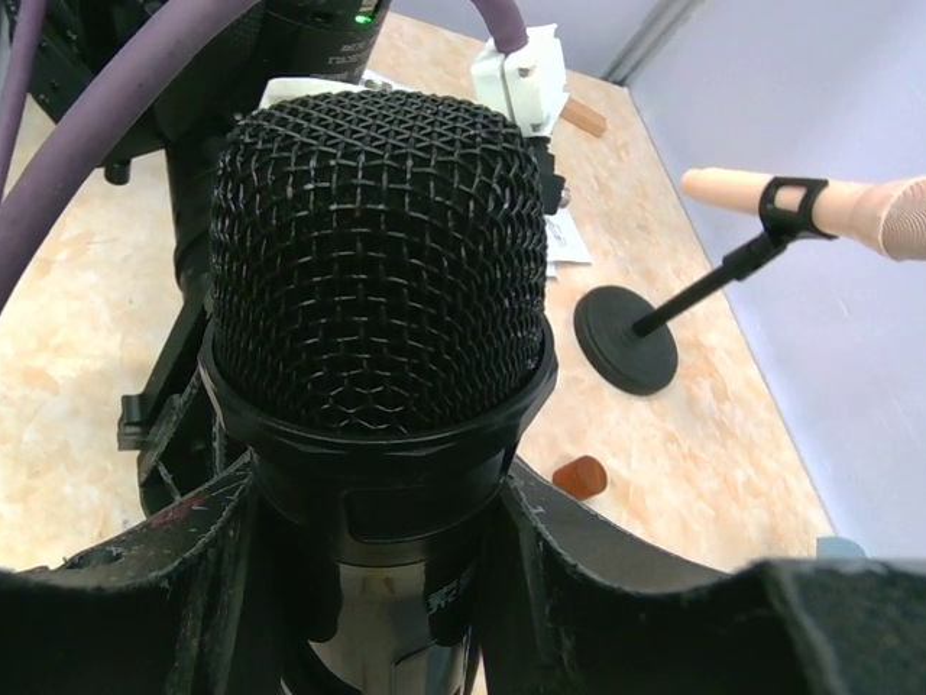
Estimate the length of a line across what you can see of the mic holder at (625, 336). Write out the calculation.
True span ~ 20.1 cm
Opposite edges: (590, 362), (814, 224)
Span in pixels = sqrt((814 - 590)**2 + (362 - 224)**2) = 263 px
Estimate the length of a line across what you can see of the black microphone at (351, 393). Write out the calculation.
True span ~ 4.9 cm
Opposite edges: (209, 393), (550, 393)
Span in pixels = 550 - 209 = 341 px
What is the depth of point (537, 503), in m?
0.097
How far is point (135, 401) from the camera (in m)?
0.202
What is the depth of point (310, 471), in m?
0.085
